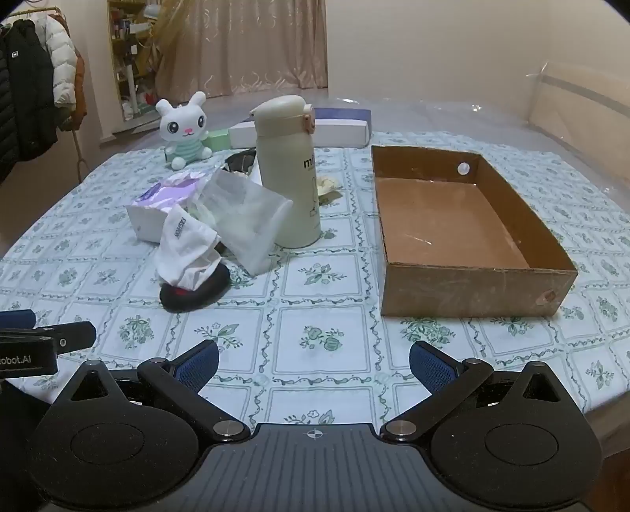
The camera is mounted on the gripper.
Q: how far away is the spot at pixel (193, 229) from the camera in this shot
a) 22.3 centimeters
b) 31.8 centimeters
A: b
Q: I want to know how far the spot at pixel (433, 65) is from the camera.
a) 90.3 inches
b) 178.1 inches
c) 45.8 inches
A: c
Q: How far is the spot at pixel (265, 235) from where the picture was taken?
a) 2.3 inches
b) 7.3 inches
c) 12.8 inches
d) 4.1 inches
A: c
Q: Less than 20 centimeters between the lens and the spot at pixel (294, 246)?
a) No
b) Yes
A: a
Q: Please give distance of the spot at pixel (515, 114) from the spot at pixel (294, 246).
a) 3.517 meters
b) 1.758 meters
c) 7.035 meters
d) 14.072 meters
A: b
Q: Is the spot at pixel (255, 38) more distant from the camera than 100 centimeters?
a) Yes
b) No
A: a
